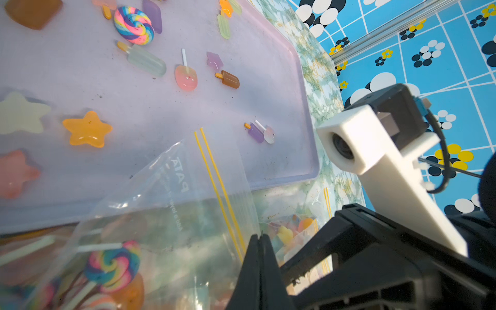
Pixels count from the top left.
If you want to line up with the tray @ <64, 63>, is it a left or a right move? left
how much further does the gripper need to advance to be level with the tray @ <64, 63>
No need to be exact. 0.06 m
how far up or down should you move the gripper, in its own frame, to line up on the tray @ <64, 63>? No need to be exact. up: 0.08 m
